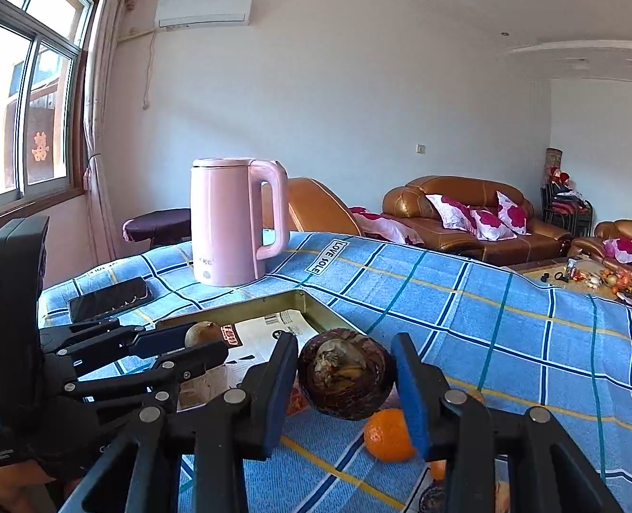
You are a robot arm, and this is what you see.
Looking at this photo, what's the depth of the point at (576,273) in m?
1.26 meters
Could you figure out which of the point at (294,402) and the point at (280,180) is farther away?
The point at (280,180)
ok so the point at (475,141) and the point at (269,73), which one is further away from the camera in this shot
The point at (475,141)
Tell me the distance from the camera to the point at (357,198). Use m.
2.60 meters
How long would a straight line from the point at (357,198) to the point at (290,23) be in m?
1.76 meters
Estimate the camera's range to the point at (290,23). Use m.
1.93 meters
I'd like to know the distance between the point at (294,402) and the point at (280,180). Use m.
0.33 meters
